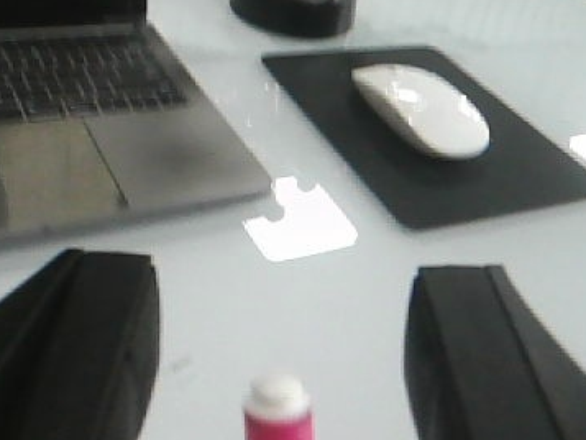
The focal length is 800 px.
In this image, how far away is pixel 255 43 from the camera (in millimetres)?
614

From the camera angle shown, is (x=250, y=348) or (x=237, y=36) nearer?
(x=250, y=348)

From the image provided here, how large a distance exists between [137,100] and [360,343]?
21.6 cm

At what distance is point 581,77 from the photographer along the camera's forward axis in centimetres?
67.5

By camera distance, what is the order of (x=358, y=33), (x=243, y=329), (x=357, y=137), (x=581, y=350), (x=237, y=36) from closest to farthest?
(x=243, y=329) → (x=581, y=350) → (x=357, y=137) → (x=237, y=36) → (x=358, y=33)

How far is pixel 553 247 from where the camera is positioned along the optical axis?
0.467 m

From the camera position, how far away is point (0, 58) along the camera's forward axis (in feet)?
1.644

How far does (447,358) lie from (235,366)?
0.268 m

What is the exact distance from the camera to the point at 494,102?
0.603 m

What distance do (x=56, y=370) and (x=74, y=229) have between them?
0.317 m

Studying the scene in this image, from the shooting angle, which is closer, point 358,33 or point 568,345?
point 568,345

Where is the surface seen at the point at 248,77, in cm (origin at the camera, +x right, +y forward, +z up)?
(-3.2, 56.6, 10.1)

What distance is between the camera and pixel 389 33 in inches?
26.73

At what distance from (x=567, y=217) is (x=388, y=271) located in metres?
0.140

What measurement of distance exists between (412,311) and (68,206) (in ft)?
1.040

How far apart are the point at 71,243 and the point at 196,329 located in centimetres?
8.0

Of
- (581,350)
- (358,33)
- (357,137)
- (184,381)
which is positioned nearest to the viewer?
(184,381)

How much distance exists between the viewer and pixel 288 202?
45.5 centimetres

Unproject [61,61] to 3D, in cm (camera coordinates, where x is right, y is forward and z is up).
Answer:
(-15.0, 51.4, 10.2)

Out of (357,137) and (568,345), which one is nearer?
(568,345)

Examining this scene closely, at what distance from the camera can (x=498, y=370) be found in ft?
0.301

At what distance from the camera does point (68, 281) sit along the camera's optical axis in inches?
4.22

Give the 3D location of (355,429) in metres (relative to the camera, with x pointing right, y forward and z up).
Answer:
(0.025, 0.341, -0.084)
